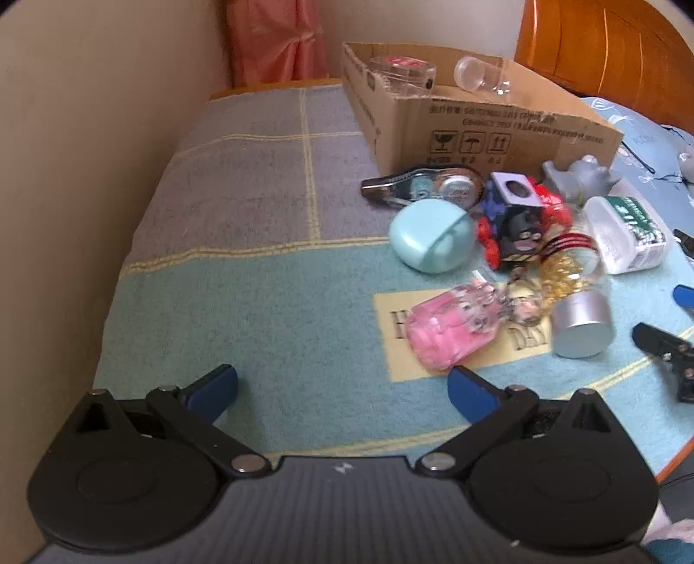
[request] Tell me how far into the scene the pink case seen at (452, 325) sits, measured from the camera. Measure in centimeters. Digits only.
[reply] 13.6
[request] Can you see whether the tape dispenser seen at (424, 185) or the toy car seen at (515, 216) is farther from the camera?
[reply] tape dispenser
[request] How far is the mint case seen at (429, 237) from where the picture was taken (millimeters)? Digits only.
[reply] 177
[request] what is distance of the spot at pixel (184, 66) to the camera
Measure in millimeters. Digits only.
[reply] 379
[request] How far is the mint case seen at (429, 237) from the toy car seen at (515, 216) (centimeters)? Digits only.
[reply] 5.2
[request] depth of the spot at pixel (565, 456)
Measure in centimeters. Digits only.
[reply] 5.2
